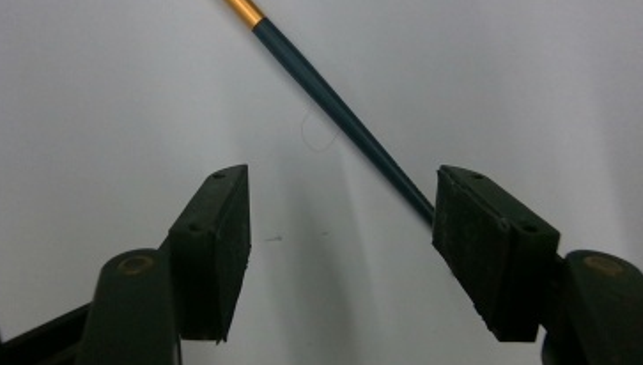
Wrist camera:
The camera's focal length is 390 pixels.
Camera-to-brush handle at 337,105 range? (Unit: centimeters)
about 13.8 cm
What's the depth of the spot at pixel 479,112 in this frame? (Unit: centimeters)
about 14.9 cm
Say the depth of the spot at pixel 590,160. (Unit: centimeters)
about 15.4 cm
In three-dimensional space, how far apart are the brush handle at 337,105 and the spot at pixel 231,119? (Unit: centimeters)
about 4.0 cm
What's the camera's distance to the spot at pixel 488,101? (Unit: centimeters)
about 15.0 cm
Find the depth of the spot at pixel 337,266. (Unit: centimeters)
about 14.7 cm
